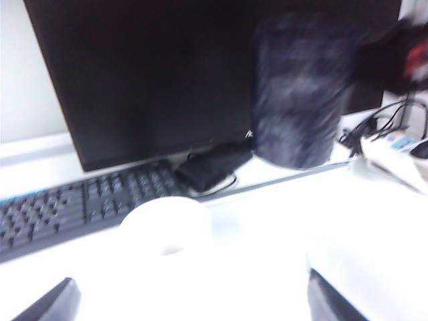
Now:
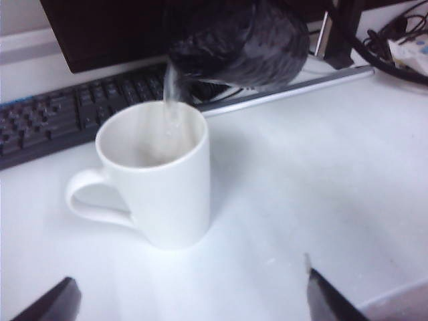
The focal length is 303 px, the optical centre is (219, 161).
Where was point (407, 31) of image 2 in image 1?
[378, 129]
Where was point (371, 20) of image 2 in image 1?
[347, 121]
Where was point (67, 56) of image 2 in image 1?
[82, 157]
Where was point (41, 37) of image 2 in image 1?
[58, 139]
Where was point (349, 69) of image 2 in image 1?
[327, 166]
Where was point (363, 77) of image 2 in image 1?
[340, 171]
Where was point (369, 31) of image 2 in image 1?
[344, 129]
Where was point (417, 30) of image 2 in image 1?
[387, 128]
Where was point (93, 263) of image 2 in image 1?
out of view
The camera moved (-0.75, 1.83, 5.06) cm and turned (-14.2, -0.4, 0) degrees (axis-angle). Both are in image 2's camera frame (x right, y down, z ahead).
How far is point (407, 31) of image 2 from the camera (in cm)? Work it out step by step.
Same point in image 1: (378, 129)
Lens distortion: small
Without the rotation = (378, 129) rotated by (14.2, 0.4, 0) degrees = (390, 49)
Shift in y = 49 − 31 = 18 px
Pixels from centre = 49 − 161 = -112 px
Depth = (focal length × move down − pixels from centre × move ahead) / shift = (303 × 1.83 − (-112) × 5.06) / 18 = (554.49 − (-566.72)) / 18 = 1121.21 / 18 = 62.3 cm
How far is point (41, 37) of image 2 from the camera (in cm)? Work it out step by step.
Same point in image 1: (58, 139)
Lens distortion: small
Without the rotation = (58, 139) rotated by (14.2, 0.4, 0) degrees = (53, 61)
Shift in y = 61 − 37 = 24 px
Pixels from centre = 61 − 161 = -100 px
Depth = (focal length × move down − pixels from centre × move ahead) / shift = (303 × 1.83 − (-100) × 5.06) / 24 = (554.49 − (-506)) / 24 = 1060.49 / 24 = 44.2 cm
